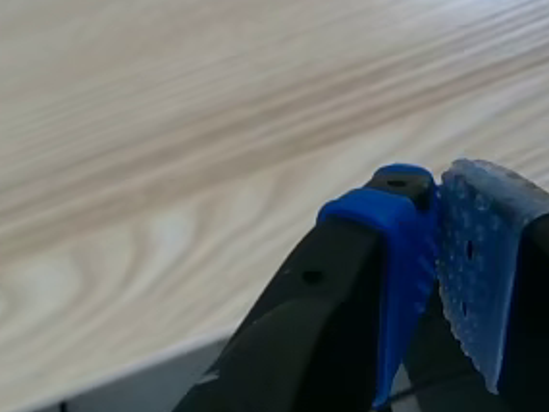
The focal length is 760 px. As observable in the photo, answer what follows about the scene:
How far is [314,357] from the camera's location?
0.079m

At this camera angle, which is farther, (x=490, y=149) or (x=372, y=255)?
(x=490, y=149)

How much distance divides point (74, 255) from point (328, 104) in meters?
0.076

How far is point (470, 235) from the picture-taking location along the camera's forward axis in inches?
4.57

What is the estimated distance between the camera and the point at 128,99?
20.6 centimetres

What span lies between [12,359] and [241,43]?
99 millimetres

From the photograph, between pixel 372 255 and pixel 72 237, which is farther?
pixel 72 237

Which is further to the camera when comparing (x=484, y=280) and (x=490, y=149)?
(x=490, y=149)

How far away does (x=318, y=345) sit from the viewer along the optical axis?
0.263ft

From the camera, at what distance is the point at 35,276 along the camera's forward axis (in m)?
0.203

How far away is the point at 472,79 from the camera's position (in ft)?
0.638

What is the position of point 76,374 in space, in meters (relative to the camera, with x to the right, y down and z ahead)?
(-0.048, 0.042, 0.198)

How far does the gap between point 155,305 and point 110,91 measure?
0.058 meters

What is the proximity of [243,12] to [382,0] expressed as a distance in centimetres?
3.8

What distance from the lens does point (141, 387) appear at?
90.6cm

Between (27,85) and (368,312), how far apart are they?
142 mm

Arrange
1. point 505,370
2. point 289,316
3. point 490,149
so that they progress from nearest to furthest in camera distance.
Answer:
point 289,316
point 505,370
point 490,149

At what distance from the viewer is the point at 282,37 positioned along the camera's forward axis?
203mm

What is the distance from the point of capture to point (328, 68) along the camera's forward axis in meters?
0.200

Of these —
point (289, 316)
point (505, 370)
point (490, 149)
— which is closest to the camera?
point (289, 316)

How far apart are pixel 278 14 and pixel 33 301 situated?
97mm

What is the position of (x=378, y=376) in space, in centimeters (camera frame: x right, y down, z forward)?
(1.6, 2.5, 11.3)

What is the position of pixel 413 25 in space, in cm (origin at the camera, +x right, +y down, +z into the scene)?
(3.7, -4.8, 19.8)
